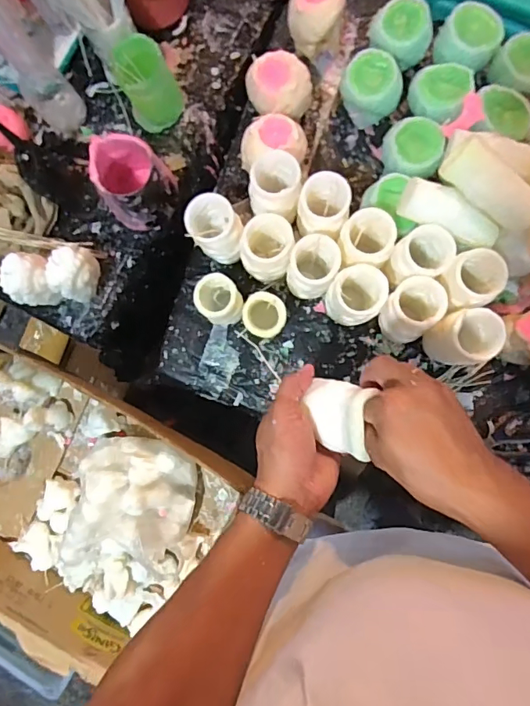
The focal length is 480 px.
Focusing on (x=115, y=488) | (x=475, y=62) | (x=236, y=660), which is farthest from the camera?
(x=115, y=488)

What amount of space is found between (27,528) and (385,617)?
71.1 cm

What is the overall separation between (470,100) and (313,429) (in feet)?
1.534

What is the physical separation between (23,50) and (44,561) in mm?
783

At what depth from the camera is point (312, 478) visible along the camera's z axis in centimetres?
42.9

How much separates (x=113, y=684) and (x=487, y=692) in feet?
0.865

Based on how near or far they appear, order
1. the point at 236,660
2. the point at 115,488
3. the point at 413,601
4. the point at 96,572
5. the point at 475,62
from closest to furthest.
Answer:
the point at 413,601, the point at 236,660, the point at 475,62, the point at 115,488, the point at 96,572

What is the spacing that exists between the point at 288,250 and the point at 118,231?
0.942ft

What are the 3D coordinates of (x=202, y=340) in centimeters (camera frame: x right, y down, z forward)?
(-8.9, -1.8, 68.3)

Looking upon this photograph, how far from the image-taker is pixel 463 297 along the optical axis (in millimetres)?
571

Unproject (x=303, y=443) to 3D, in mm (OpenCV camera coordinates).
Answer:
(35, 83, 433)

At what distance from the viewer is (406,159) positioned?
0.597m

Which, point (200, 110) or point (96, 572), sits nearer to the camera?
point (200, 110)

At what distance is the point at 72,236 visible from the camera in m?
0.716

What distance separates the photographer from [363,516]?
128.7 centimetres

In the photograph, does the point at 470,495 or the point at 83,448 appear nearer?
the point at 470,495

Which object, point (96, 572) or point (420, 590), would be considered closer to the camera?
point (420, 590)

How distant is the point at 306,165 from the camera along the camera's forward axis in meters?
0.681

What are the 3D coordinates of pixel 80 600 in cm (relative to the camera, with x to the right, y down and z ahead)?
(-30.7, 41.3, 79.8)

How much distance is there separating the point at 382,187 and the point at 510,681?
0.519m

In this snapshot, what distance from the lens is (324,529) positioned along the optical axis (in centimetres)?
67.4

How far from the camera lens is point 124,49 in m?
0.631

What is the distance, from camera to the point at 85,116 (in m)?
0.717
